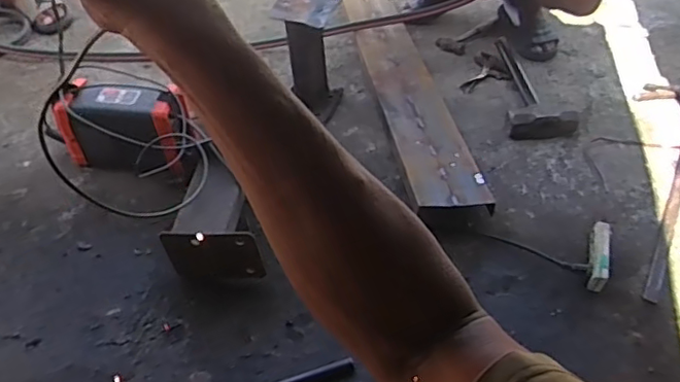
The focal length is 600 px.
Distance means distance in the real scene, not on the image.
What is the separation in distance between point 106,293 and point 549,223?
0.824 meters

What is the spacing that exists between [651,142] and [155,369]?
3.466ft

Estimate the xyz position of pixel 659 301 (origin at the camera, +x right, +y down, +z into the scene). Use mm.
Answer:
(526, 181, 940)

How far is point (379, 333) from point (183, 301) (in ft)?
2.560

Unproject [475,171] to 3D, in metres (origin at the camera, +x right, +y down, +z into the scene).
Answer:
(0.266, -0.038, 1.152)

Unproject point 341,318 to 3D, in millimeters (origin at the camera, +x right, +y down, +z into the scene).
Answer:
(1, 74, 343)

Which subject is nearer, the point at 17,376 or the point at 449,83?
the point at 17,376

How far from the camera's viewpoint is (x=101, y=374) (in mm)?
975

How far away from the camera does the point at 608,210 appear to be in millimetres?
1103

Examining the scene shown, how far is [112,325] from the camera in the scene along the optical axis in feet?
3.397

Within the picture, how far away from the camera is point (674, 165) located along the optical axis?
114.1 cm

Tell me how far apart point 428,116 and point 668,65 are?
0.710 m

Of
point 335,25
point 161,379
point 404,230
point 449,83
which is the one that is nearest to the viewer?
point 404,230

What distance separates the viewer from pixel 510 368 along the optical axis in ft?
0.954

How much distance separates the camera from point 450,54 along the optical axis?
1585mm

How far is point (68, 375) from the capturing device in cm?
97.9

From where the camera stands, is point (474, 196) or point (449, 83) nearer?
point (474, 196)

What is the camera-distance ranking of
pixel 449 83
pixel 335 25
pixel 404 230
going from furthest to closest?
pixel 335 25 > pixel 449 83 > pixel 404 230

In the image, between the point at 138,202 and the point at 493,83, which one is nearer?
the point at 138,202

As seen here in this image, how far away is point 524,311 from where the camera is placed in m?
0.989

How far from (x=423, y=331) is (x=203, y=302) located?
76.9cm

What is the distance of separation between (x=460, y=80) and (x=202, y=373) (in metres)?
0.942

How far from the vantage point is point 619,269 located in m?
1.002
